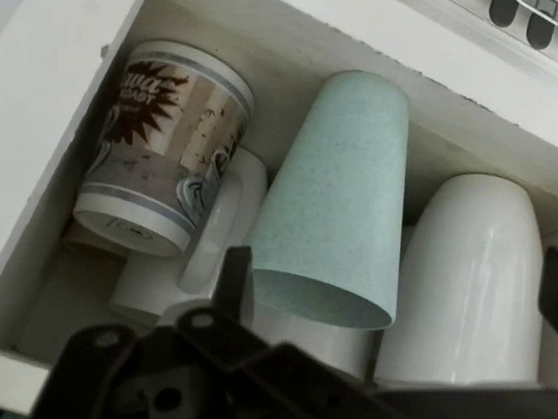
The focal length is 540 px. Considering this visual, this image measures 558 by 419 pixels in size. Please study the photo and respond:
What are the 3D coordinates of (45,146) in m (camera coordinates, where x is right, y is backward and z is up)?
(-0.091, -0.213, 0.025)

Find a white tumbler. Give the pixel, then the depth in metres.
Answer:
(469, 277), 0.329 metres

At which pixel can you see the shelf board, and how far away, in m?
(293, 42), 0.295 m

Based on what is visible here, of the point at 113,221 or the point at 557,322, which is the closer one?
the point at 557,322

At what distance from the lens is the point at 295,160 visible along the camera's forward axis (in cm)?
28.1

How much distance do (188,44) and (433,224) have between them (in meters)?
0.20

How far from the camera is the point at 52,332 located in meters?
0.47

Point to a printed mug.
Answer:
(168,145)

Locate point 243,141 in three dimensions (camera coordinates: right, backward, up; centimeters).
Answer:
(-2.8, -42.4, 5.3)

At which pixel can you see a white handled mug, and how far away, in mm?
(222, 232), 356 mm

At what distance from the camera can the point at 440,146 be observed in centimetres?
34.6

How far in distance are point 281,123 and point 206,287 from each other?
12.6 cm

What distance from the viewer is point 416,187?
40.3 cm

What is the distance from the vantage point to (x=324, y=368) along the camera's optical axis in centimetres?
9.3

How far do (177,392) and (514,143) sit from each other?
272 mm

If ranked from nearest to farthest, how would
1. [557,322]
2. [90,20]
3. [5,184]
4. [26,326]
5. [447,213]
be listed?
1. [557,322]
2. [5,184]
3. [90,20]
4. [447,213]
5. [26,326]

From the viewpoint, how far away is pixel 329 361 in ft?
1.15

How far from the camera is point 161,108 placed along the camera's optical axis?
313mm

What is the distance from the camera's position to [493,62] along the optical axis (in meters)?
0.31

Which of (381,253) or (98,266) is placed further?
(98,266)

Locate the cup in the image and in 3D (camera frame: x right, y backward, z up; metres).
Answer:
[336, 204], at (0.027, -0.256, 0.003)

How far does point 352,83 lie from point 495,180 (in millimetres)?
129
